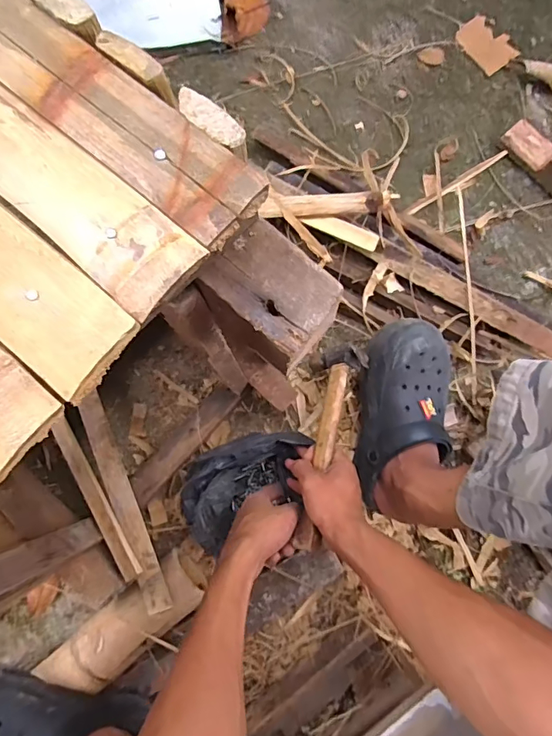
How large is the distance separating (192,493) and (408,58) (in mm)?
766

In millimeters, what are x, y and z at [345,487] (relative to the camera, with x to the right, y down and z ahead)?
(75, 127, 494)

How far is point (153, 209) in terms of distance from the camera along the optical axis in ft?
0.561

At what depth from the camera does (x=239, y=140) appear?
176 millimetres

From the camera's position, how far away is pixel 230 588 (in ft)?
1.361

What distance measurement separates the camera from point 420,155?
73.7 centimetres

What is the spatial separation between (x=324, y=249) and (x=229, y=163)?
50.8 cm

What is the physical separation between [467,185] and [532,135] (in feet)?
0.408

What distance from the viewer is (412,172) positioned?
0.735 m

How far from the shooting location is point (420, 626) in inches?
14.47

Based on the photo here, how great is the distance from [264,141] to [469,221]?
13.43 inches

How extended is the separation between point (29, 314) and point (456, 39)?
88.6cm

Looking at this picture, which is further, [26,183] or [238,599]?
[238,599]

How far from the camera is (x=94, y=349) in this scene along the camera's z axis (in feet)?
0.521

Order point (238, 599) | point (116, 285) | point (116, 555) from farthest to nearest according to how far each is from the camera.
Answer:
point (116, 555)
point (238, 599)
point (116, 285)

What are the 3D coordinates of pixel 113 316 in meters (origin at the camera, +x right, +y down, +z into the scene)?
(-0.057, -0.018, 0.162)

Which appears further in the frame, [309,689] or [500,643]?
[309,689]

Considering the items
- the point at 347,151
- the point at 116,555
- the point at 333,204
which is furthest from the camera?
the point at 347,151

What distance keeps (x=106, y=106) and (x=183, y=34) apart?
704 mm

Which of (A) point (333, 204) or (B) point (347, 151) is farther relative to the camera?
(B) point (347, 151)

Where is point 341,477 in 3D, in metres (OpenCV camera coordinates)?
(0.072, 0.119, 0.503)

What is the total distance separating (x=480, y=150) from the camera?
2.422ft

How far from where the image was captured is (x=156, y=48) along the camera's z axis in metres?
0.733
